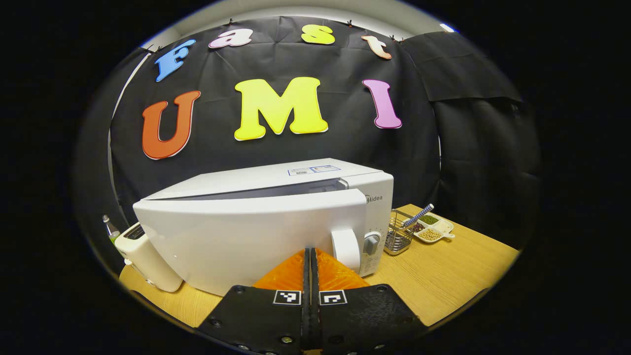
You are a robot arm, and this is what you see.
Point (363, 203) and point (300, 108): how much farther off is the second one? ~393mm
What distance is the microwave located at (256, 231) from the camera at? ~128mm
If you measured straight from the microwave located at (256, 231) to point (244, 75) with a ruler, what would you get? ~648mm
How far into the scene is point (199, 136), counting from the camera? ~429mm
